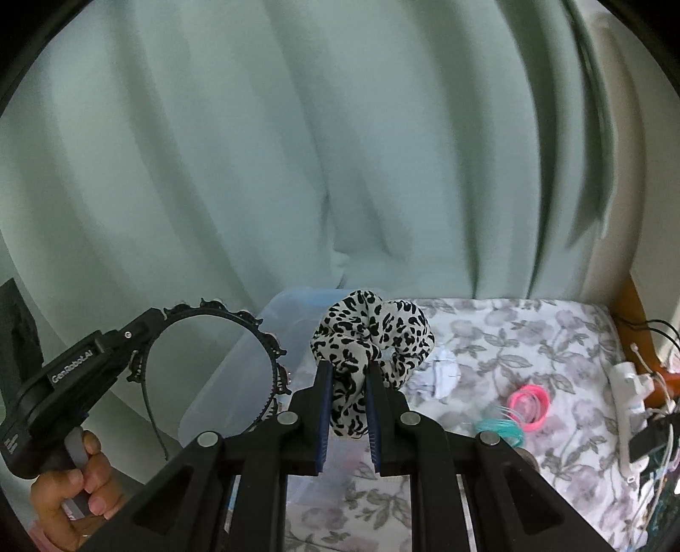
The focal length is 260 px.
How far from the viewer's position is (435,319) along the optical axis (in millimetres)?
474

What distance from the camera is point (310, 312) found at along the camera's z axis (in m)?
0.421

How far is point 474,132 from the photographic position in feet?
0.829

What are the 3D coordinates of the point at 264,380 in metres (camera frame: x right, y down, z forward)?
(-0.132, 0.135, 0.395)

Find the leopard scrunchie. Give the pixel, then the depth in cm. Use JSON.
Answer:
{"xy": [372, 336], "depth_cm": 13.6}

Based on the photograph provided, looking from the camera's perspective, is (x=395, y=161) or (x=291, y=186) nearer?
(x=395, y=161)

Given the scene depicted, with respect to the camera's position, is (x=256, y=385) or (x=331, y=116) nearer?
(x=331, y=116)

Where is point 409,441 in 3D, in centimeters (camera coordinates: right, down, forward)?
(2.0, 4.5, 7.0)

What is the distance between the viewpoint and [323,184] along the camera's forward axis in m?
0.422

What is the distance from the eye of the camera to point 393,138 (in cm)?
30.2

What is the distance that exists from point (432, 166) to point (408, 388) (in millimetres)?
342

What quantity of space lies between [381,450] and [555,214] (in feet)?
1.285

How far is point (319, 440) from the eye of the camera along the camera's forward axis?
0.236ft

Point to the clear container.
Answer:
(238, 382)

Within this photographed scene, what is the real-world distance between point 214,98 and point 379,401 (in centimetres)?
44.3

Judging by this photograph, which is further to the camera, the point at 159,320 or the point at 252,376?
the point at 252,376

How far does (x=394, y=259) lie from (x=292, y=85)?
13.53 inches

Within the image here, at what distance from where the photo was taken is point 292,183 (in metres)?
0.405

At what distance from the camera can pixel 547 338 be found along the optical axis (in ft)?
1.122
